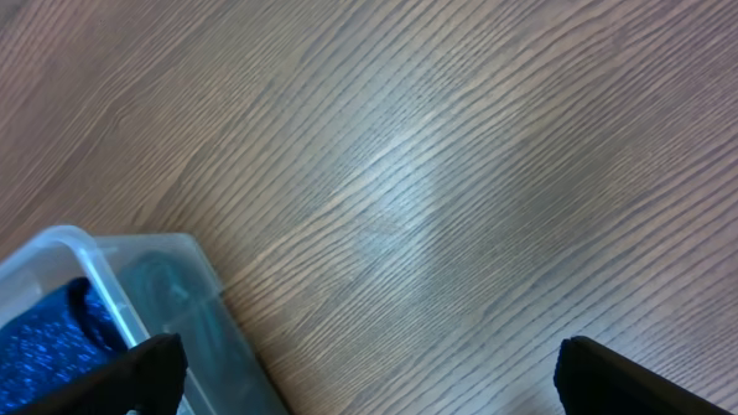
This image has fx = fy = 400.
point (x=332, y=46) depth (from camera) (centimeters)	36
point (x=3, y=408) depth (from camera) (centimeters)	31
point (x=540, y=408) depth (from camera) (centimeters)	35
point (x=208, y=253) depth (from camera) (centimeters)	41
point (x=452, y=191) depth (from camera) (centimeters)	35
